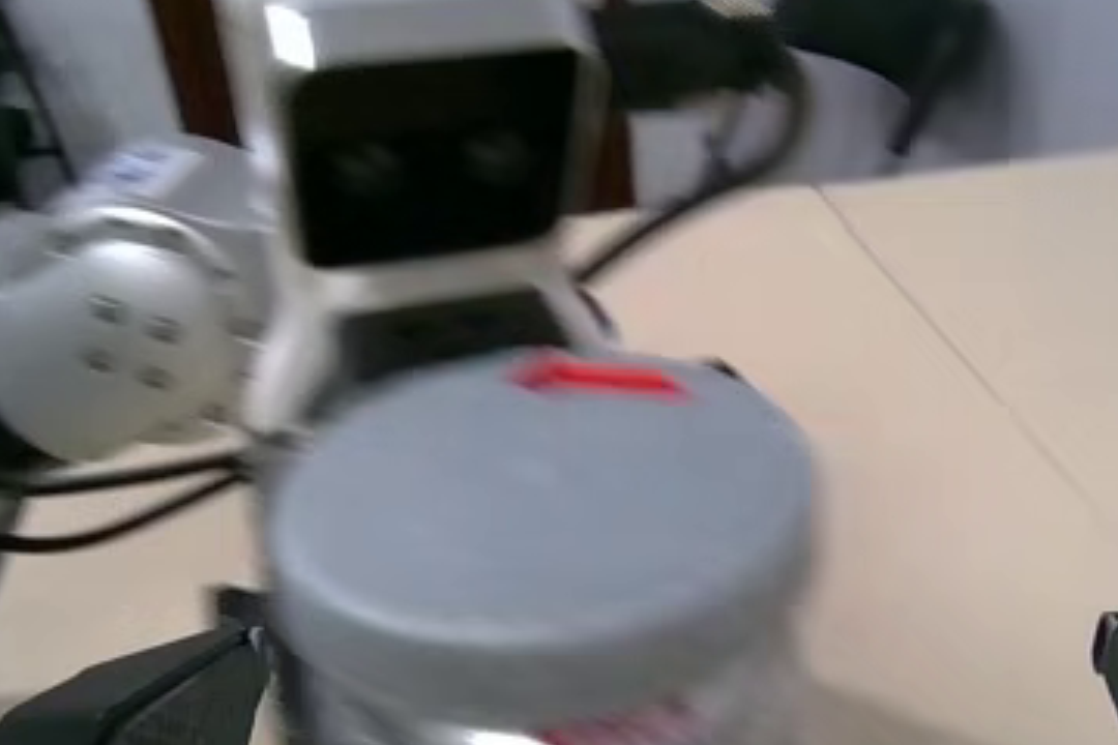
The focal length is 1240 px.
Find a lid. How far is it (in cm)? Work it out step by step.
Position in the image: (532, 538)
Edges: (271, 576), (812, 498)
Size in the image = √((812 - 271)² + (576 - 498)²) = 547 px
Real size ≈ 4.2 cm
Depth = focal length × real size / size in the image = 1240 × 4.2 / 547 = 9.5 cm
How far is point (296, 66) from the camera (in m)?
0.146
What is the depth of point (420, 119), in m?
0.157
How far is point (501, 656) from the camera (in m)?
0.085
